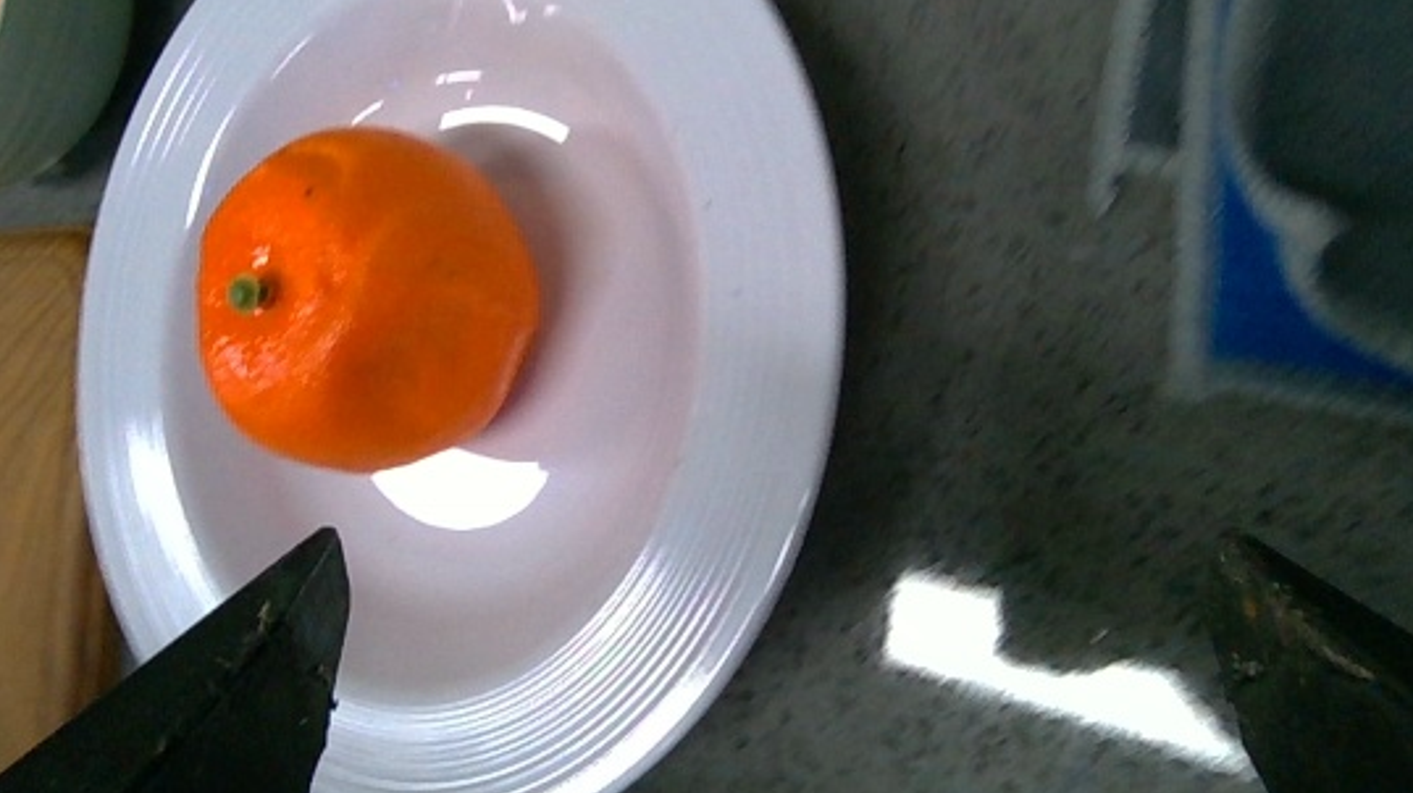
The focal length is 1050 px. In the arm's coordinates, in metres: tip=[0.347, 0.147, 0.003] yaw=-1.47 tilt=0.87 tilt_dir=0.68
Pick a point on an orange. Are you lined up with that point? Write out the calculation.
Orange: pixel (366, 290)
Where the gripper would land if it went straight down: (1024, 535)
Error right in the picture ~ -0.105 m
Error up in the picture ~ 0.044 m
Picture right, in the arm's axes = (cos(yaw), sin(yaw)) = (cos(-1.47), sin(-1.47)) = (0.101, -0.995)
Picture up, in the arm's axes = (-sin(yaw), cos(yaw)) = (0.995, 0.101)
Move = error right * picture right + error up * picture up = -0.105 * (0.101, -0.995) + 0.044 * (0.995, 0.101) = (0.033, 0.109) m
Target = tip + move = (0.347, 0.147) + (0.033, 0.109) = (0.380, 0.256) m
Distance to move = sqrt(0.033**2 + 0.109**2) = 0.114 m
Lined up (within 0.02 m)? 0.114 >= 0.02, so no
